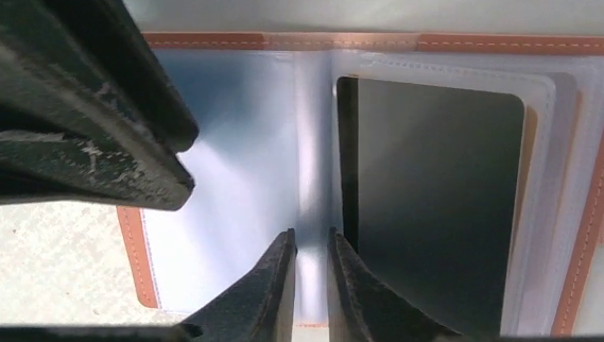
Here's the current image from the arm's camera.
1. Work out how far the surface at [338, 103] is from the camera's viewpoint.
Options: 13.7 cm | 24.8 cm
13.7 cm
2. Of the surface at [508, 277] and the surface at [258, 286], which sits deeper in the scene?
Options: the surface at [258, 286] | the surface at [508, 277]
the surface at [508, 277]
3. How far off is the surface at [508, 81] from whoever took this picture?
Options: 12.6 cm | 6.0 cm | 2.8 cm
12.6 cm
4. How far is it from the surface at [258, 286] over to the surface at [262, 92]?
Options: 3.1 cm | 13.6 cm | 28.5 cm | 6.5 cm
6.5 cm
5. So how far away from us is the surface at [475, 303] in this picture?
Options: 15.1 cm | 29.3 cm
15.1 cm
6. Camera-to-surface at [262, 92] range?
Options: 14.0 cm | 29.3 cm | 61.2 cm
14.0 cm
